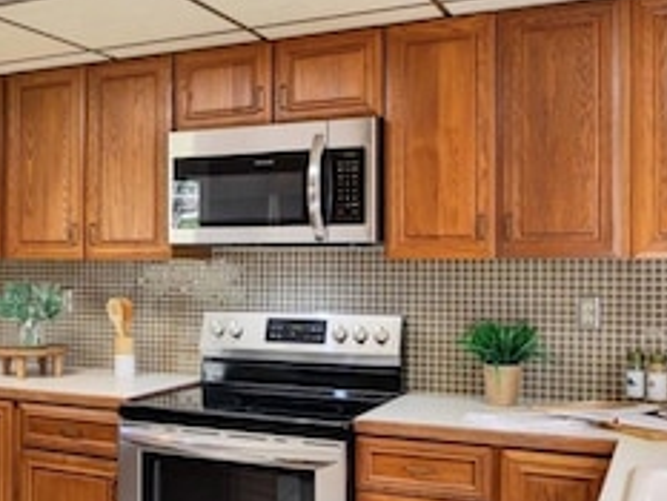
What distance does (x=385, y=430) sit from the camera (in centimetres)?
275

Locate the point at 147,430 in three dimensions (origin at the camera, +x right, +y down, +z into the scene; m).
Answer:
(-0.61, 0.59, 2.93)

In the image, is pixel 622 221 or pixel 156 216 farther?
pixel 156 216

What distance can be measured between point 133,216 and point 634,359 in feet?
5.94

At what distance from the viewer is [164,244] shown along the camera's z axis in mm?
3412

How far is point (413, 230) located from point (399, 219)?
2.4 inches

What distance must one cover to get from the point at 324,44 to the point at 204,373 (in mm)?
1328

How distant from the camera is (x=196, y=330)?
12.1 feet

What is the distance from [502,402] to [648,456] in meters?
0.73

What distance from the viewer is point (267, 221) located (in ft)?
10.6

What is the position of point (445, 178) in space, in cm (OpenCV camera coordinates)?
(34, -23, 307)

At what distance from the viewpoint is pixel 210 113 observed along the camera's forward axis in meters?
3.35

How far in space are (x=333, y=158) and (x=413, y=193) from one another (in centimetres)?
29

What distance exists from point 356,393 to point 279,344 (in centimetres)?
36

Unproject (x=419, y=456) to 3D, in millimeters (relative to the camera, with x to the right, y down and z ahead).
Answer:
(233, 596, 2720)

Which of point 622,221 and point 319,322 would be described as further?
point 319,322

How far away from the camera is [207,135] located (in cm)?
329

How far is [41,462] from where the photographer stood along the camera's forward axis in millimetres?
3144

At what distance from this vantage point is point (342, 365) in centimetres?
340

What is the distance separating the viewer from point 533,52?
9.80ft
